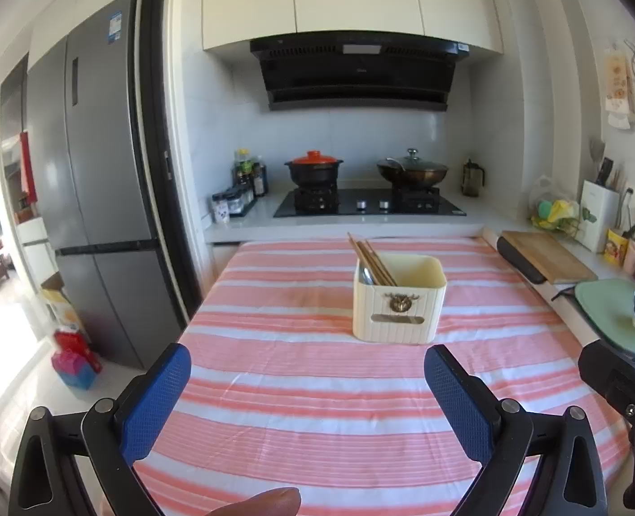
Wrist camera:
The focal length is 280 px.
**Compute the norm of the vector from the point at (377, 68) to the point at (427, 208).
A. 666 millimetres
B. 383 millimetres**
A. 666 millimetres

**I want the depth gap: how far behind the point at (222, 447) is the point at (446, 132)?
A. 960 millimetres
B. 606 millimetres
C. 383 millimetres**
A. 960 millimetres

**How far is the point at (222, 447) located from the point at (69, 248)?
A. 432 millimetres
B. 1307 millimetres
C. 752 millimetres**
B. 1307 millimetres

**I'd like the distance from the camera to the point at (88, 392).
A. 487 millimetres
B. 1070 millimetres**
B. 1070 millimetres

